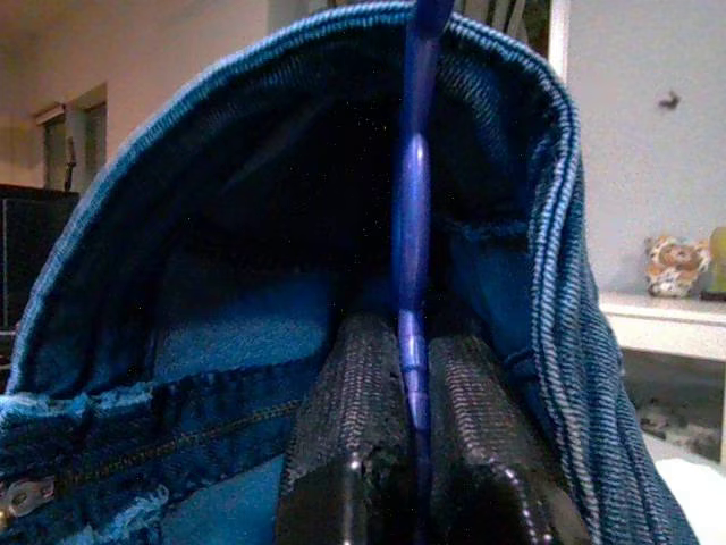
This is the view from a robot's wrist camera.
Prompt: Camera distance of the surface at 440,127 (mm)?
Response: About 83 mm

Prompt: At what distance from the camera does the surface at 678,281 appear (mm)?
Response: About 1004 mm

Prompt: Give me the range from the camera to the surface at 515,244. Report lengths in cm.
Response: About 8.3 cm

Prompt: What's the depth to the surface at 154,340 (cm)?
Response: About 9.5 cm

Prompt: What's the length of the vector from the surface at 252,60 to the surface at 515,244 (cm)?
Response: About 5.5 cm

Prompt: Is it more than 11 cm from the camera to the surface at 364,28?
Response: No

